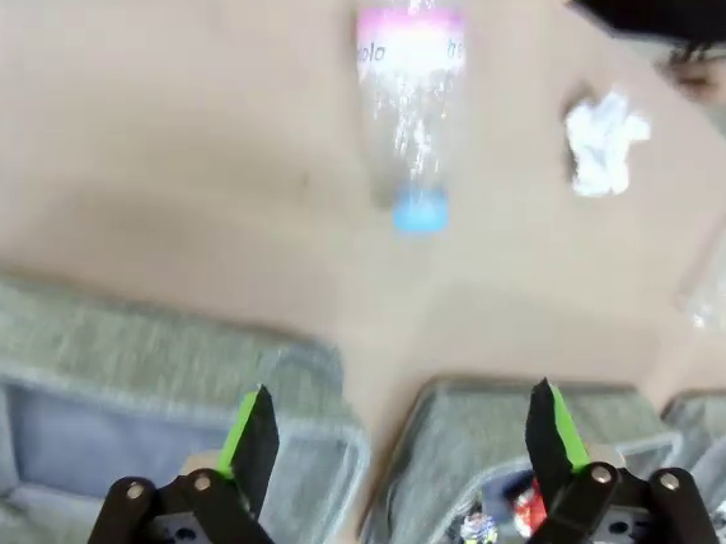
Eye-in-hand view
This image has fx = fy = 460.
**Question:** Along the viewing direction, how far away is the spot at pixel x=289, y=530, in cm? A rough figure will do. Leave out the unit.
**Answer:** 34

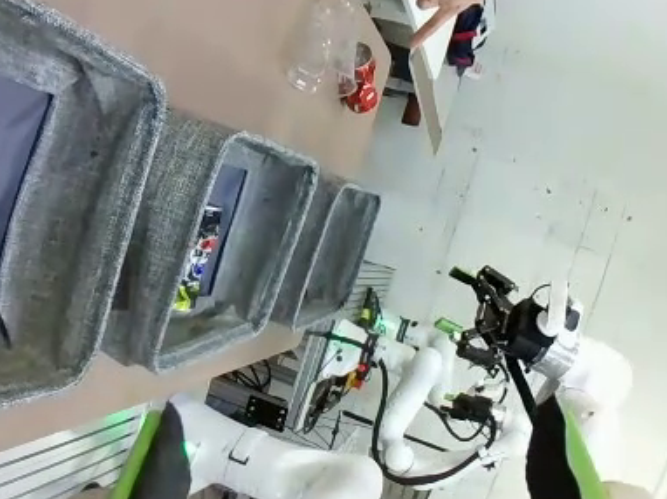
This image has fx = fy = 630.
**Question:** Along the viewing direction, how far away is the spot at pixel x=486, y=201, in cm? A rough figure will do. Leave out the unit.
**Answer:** 384

